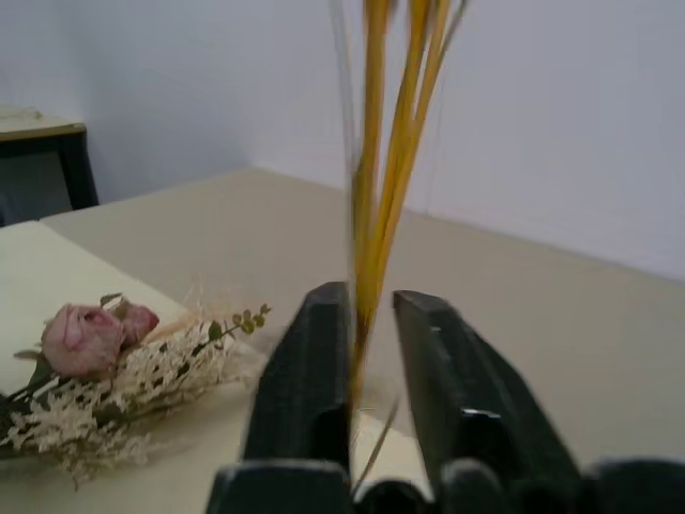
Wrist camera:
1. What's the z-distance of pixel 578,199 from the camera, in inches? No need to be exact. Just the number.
21
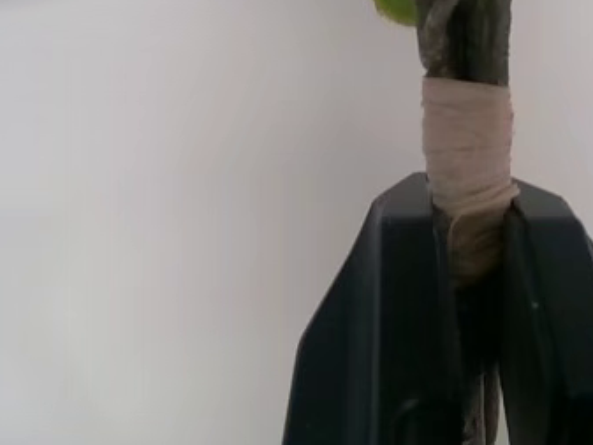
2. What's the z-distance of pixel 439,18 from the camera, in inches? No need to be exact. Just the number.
3
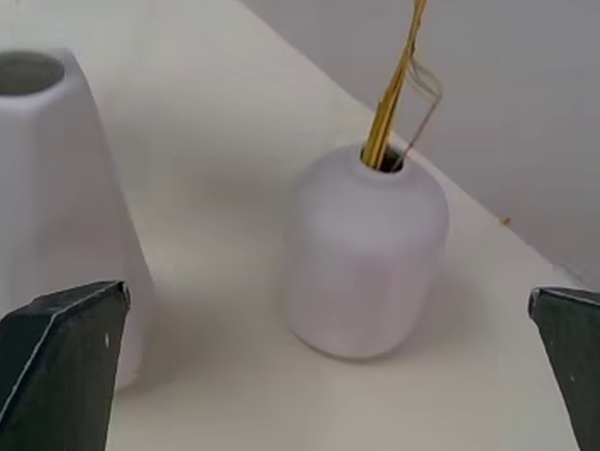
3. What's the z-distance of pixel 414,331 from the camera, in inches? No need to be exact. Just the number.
14
